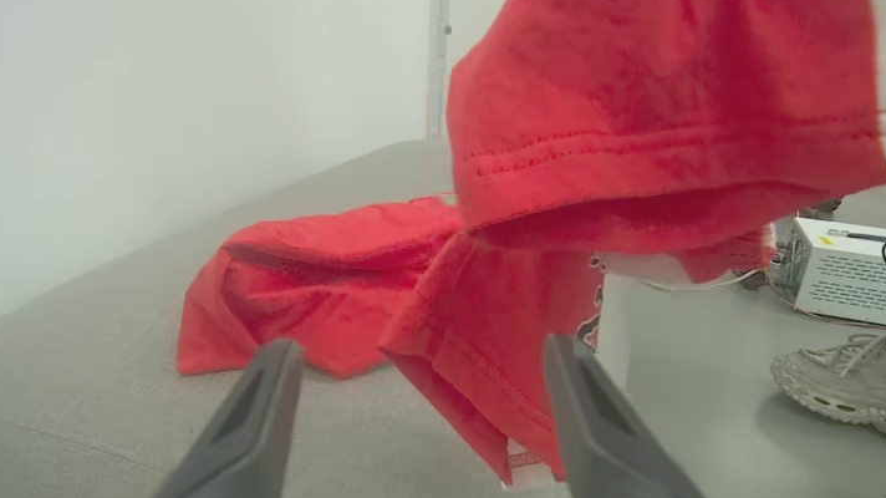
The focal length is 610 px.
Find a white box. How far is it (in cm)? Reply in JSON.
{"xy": [833, 275], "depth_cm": 127.7}
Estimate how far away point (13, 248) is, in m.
0.686
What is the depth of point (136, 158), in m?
0.822
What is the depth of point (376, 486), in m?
0.365
